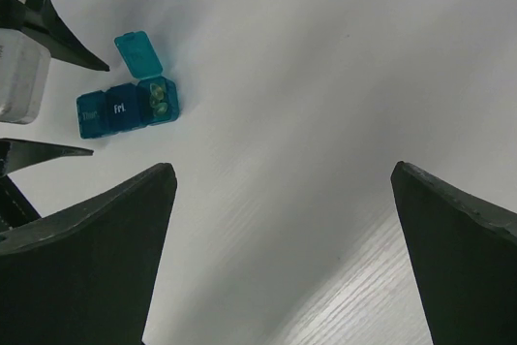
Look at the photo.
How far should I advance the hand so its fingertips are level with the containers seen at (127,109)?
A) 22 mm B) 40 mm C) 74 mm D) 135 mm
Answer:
D
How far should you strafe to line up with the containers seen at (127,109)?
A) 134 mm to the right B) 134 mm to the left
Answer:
B
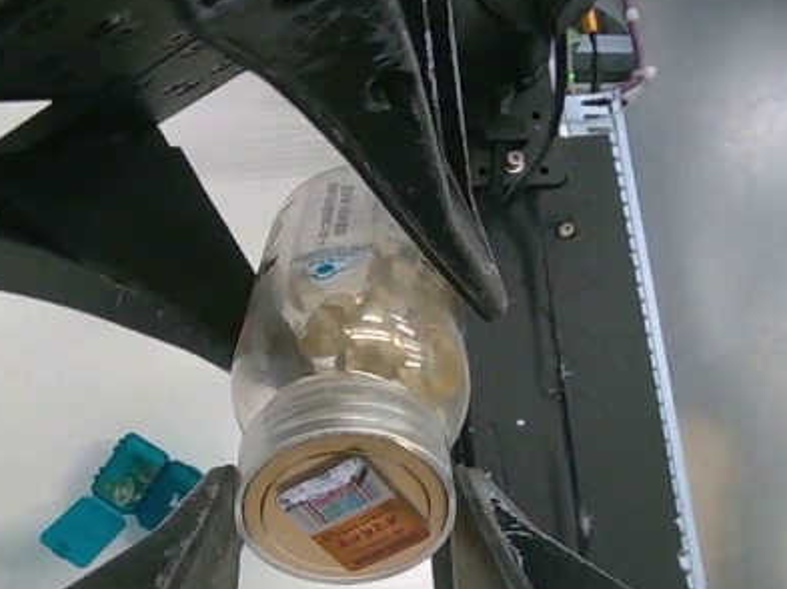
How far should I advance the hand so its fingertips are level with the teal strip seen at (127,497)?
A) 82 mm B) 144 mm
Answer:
B
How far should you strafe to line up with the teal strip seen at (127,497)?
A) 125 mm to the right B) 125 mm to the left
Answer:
B
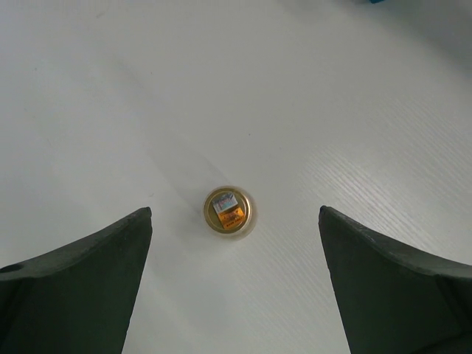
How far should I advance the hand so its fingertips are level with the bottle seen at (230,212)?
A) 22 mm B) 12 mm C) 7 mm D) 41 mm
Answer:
D
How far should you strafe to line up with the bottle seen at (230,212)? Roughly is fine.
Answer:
4 mm to the left
